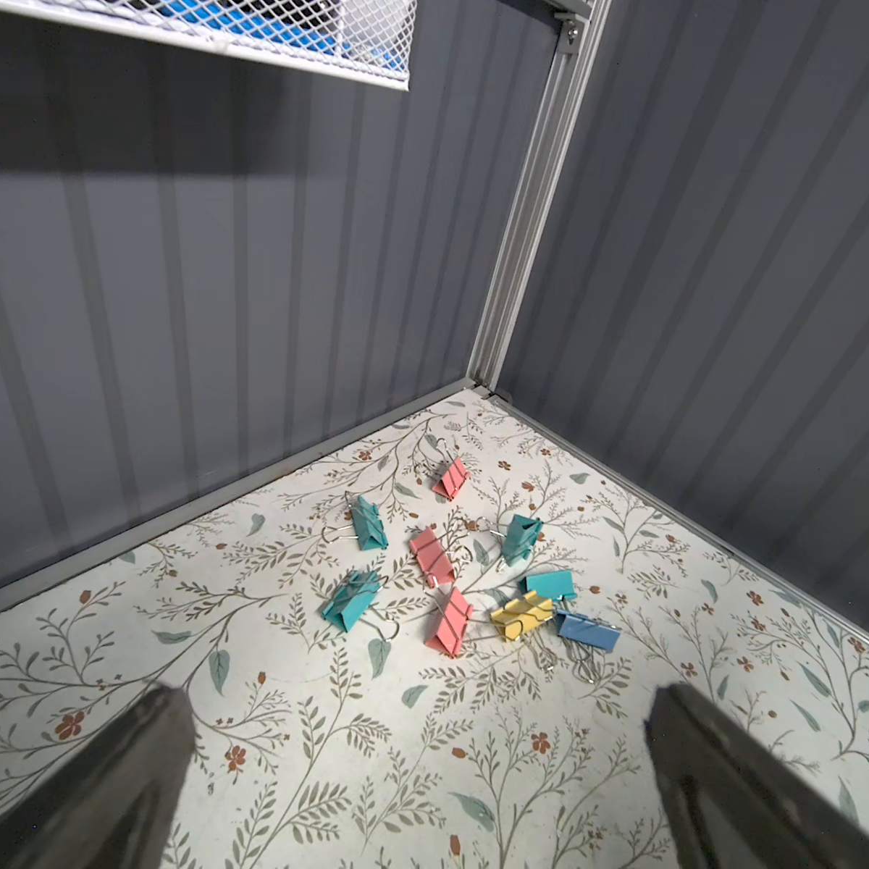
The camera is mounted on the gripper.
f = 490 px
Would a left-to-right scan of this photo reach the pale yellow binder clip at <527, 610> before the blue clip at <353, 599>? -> no
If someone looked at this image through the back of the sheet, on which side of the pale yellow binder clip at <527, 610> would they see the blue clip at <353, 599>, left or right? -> right
